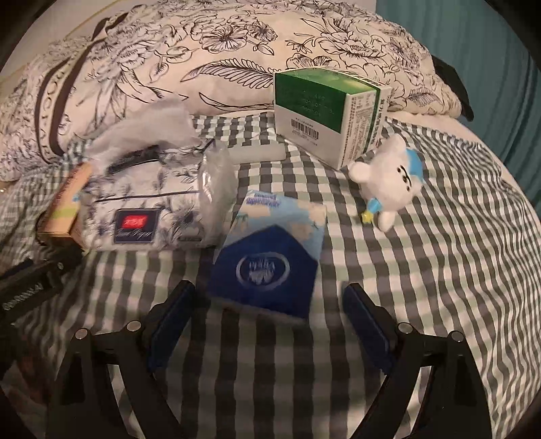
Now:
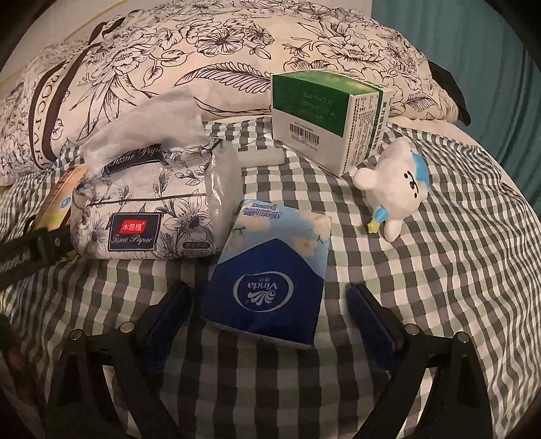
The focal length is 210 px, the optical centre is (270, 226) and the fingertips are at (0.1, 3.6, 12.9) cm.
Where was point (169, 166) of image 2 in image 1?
[167, 165]
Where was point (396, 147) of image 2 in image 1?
[391, 142]
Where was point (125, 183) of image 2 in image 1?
[128, 181]
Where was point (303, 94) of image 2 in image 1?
[303, 91]
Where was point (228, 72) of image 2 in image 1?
[232, 68]
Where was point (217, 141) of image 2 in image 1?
[210, 141]
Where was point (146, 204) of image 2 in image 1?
[146, 200]
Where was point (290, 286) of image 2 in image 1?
[286, 266]
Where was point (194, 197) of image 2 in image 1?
[190, 194]
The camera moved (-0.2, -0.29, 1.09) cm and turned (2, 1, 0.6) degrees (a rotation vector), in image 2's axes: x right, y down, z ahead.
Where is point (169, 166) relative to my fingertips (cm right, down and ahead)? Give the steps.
Same point in image 1: (167, 165)
Lens distortion: too large to triangulate
Depth by eye: about 11.1 cm
Right of the camera: about -6.0 cm
Down from the camera: about -3.6 cm
Offset = (right, down, depth) - fingertips = (-6.0, -3.6, 11.1) - (0.1, 3.6, 12.9) = (-6.1, -7.2, -1.8) cm
Would closing now pinch that exact spot? no
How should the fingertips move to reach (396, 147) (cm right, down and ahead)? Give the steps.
Same point in image 1: (391, 142)
Lens distortion: too large to triangulate
Depth by eye: about 12.2 cm
Right of the camera: about 9.1 cm
Down from the camera: about -5.7 cm
Offset = (right, down, depth) - fingertips = (9.1, -5.7, 12.2) - (0.1, 3.6, 12.9) = (9.0, -9.3, -0.7) cm
Would closing now pinch that exact spot? no
